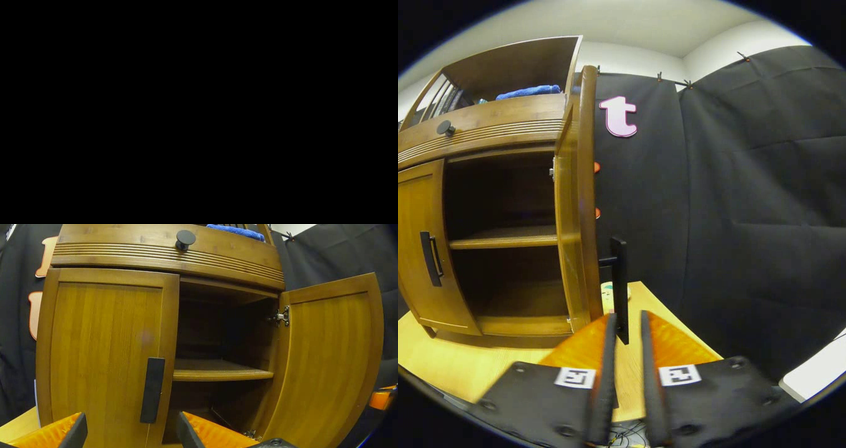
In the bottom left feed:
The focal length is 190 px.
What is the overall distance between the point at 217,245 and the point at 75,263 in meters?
0.307

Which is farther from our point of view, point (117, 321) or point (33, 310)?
point (33, 310)

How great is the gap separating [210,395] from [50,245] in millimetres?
1191

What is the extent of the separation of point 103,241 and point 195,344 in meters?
0.517

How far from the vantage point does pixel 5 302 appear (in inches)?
21.25

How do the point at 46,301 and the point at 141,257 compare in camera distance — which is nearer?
the point at 46,301

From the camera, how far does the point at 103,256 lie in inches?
11.16

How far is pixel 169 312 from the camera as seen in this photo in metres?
0.327

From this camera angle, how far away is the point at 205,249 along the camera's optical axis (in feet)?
1.179

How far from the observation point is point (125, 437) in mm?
306

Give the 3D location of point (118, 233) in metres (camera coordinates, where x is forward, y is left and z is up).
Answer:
(0.297, 0.147, 0.242)

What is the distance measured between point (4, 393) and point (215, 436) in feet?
3.690

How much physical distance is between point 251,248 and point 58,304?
45.6 centimetres

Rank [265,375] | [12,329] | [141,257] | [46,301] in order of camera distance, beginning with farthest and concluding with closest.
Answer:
[12,329]
[265,375]
[141,257]
[46,301]

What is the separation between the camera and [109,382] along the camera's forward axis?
29.0cm

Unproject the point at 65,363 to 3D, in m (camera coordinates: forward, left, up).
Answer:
(0.260, 0.232, -0.061)

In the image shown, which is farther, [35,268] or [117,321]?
[35,268]

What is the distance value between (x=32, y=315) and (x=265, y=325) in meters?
1.005

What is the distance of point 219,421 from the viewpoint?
2.105ft

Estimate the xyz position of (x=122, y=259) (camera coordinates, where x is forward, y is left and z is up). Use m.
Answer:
(0.297, 0.136, 0.165)

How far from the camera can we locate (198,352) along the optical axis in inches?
28.02

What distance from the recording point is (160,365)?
11.65 inches

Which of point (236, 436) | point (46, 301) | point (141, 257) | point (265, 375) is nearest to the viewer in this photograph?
point (236, 436)
